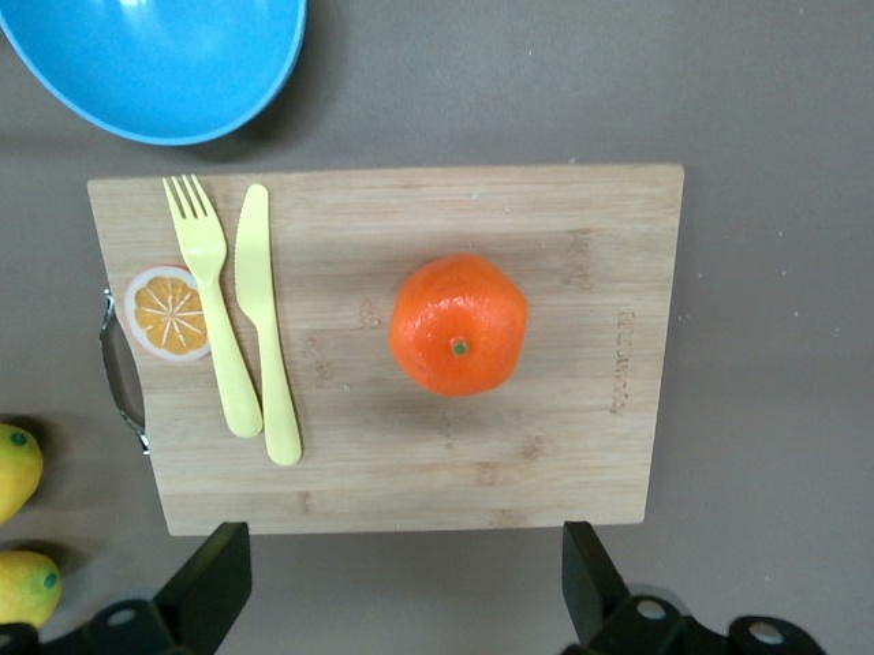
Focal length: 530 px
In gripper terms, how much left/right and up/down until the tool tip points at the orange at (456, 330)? Right by 0.7 in / up by 2.2 in
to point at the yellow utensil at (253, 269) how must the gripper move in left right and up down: Left by 3.8 in / up by 3.4 in
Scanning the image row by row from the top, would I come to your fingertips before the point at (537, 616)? Yes
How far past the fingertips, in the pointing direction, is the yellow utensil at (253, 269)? About 5.7 in
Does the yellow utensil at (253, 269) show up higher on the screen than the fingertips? Yes
